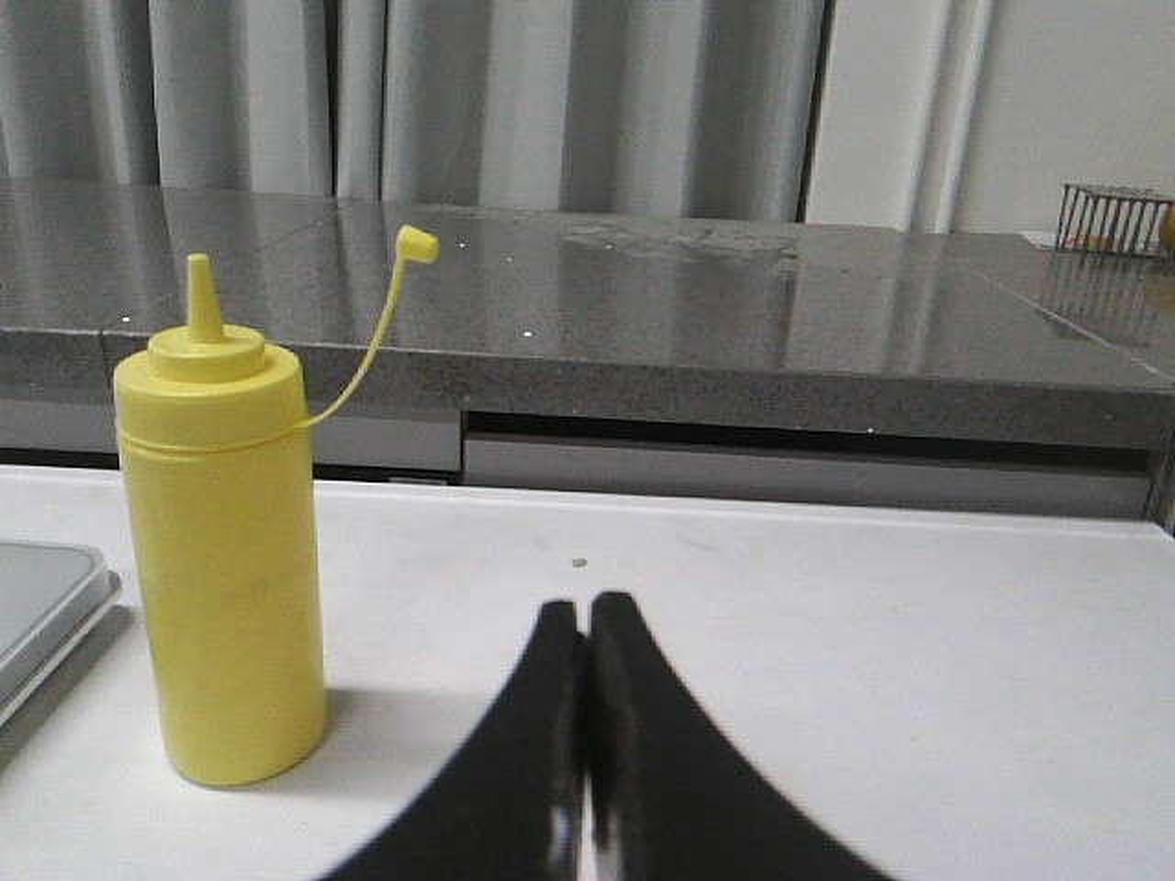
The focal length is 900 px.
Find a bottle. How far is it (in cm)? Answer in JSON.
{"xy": [210, 404], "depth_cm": 29.4}
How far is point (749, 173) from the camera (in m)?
1.131
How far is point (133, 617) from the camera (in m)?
0.447
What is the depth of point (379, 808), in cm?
34.4
